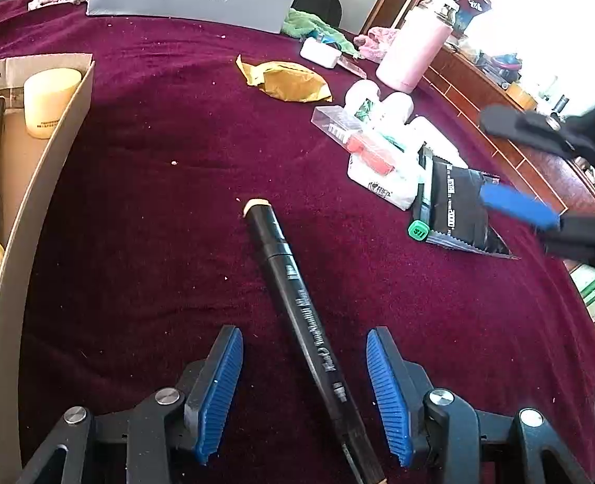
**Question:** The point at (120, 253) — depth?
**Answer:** 5.0 inches

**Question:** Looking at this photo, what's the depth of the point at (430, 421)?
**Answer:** 2.8 inches

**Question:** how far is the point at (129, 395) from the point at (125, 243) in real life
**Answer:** 2.6 inches

